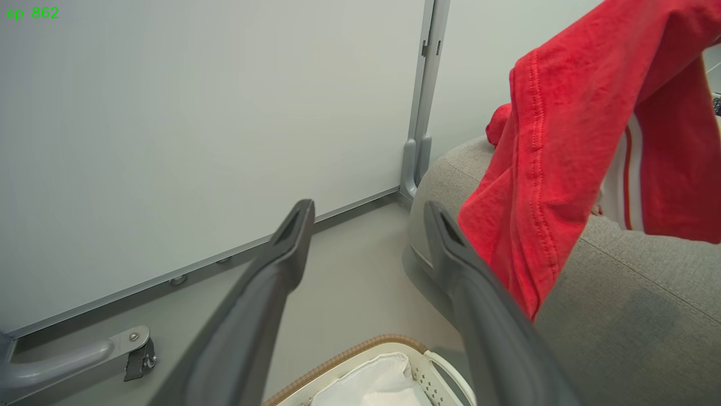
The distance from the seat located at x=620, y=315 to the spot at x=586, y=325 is 4.2 cm.
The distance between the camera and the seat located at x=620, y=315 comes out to 30.9 cm.
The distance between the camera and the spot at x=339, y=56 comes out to 56.1 cm.
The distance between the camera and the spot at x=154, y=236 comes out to 51.2 cm.
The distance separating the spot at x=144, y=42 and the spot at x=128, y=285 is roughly 45.8 cm.
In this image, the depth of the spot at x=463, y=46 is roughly 74.6 cm.
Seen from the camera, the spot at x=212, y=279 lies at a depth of 64.6 cm.
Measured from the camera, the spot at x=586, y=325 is 33.7 cm away.
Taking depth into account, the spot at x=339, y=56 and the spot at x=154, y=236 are 51.2 cm apart.
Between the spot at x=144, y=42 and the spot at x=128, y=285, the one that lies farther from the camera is the spot at x=128, y=285.
